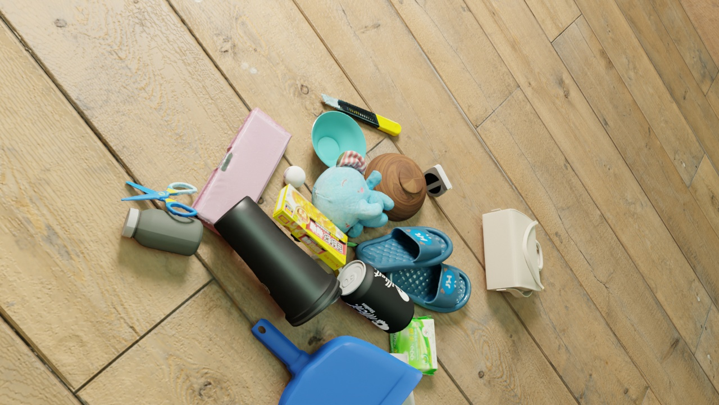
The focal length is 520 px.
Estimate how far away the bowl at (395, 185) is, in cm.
106.0
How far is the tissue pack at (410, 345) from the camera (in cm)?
100.3
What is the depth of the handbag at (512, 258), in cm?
119.7
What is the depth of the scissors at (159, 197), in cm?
80.3
